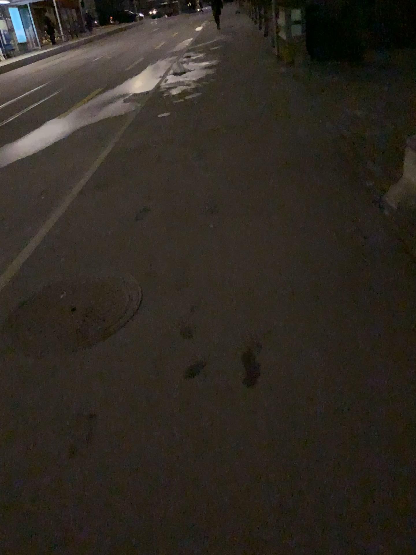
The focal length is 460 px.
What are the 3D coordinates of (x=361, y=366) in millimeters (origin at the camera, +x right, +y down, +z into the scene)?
(599, 367, 1777)

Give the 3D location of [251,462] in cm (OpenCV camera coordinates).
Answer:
(14, 62, 150)

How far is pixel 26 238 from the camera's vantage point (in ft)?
12.1

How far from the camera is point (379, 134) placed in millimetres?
4270

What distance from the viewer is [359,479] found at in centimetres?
139

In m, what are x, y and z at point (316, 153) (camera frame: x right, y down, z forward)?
(0.96, -1.03, 4.04)

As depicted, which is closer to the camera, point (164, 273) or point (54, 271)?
point (164, 273)

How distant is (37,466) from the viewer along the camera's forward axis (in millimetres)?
1620

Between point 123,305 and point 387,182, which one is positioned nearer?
point 123,305

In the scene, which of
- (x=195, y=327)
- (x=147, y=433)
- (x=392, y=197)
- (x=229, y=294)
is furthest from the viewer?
(x=392, y=197)

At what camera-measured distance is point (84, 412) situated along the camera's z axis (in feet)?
5.94

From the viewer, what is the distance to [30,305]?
103 inches

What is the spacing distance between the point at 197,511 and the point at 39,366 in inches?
42.8

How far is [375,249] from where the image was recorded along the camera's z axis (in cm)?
251

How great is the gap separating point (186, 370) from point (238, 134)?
3609mm

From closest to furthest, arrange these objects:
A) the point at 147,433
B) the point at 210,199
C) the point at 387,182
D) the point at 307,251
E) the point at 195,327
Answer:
the point at 147,433 < the point at 195,327 < the point at 307,251 < the point at 387,182 < the point at 210,199

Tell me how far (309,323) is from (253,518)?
930mm

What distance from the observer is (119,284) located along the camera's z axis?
2643mm

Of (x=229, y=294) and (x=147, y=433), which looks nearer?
(x=147, y=433)

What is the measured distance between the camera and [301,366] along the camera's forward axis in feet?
6.02

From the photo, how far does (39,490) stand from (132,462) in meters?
0.32

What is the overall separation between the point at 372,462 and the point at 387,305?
2.72ft

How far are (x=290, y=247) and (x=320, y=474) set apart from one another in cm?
149
